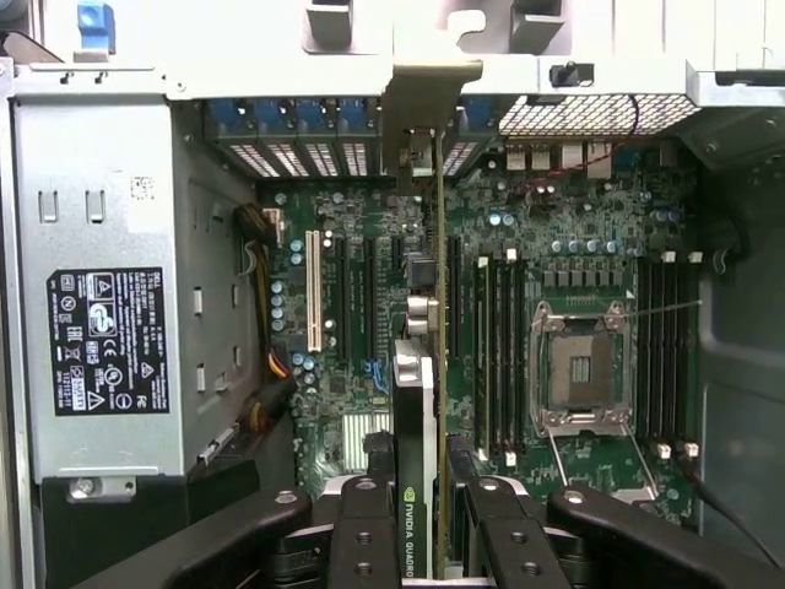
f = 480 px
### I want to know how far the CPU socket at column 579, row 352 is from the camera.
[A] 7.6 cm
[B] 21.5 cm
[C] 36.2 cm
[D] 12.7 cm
C

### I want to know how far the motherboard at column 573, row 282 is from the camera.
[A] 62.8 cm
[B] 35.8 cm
B

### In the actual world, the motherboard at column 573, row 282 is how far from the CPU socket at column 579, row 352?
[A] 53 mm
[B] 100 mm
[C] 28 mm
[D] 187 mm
A

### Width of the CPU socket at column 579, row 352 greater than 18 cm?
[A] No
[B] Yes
A

